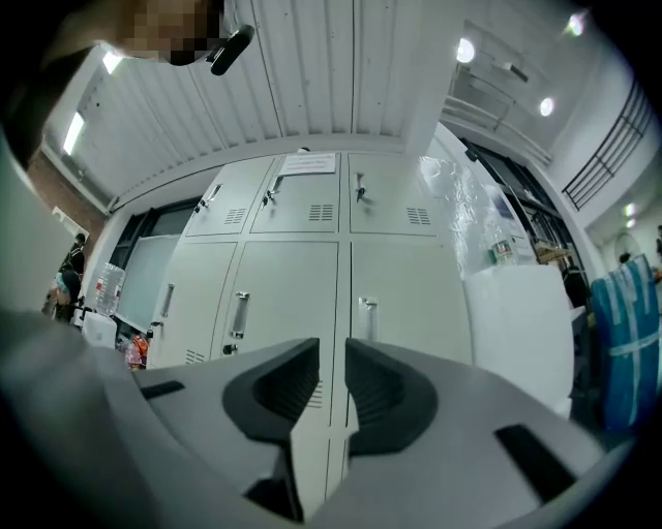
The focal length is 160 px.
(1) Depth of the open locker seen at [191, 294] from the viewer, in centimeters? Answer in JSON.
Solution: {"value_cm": 34.9}
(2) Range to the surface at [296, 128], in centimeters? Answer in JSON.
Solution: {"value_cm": 129.6}
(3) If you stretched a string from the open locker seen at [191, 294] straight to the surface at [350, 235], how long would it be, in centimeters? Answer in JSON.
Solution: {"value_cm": 47.4}
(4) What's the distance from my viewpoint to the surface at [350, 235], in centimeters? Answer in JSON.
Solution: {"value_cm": 40.1}
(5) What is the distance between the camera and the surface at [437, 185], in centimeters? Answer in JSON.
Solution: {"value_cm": 53.2}
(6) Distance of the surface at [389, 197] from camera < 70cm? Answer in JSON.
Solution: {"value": true}
